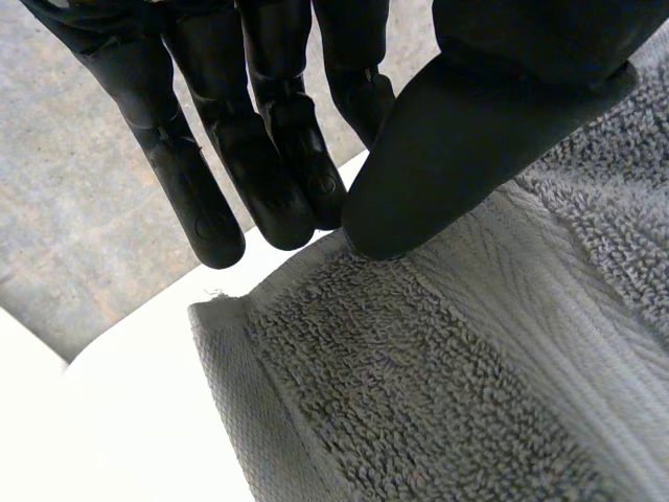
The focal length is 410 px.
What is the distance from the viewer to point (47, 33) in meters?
0.485

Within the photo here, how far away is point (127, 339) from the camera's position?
527 millimetres

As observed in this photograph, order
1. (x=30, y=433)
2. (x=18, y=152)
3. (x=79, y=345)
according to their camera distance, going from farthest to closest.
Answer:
(x=79, y=345)
(x=18, y=152)
(x=30, y=433)

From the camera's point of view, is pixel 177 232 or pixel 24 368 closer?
pixel 24 368

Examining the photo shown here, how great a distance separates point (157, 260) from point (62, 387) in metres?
0.200

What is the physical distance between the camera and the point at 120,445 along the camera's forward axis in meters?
0.331

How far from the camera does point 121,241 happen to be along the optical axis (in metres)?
0.578

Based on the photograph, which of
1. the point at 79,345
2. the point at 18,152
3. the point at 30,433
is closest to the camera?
the point at 30,433

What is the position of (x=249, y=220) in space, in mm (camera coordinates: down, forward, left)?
(-53, 629, 132)

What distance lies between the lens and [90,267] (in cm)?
57.3

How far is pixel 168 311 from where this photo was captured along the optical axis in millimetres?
527

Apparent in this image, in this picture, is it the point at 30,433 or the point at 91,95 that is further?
the point at 91,95

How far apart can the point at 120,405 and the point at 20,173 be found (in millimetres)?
337

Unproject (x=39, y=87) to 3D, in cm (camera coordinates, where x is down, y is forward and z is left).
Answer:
(-20.4, 49.6, 36.1)

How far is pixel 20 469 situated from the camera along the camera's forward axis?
0.389 meters

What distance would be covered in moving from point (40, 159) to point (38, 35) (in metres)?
0.145

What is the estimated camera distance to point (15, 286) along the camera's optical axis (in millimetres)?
547

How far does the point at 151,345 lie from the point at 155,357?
3.8 cm

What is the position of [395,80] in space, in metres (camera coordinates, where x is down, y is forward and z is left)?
(-0.277, 0.649, -0.095)

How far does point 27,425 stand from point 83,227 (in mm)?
251

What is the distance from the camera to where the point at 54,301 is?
56.9cm

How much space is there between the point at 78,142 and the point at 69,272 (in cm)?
17.8
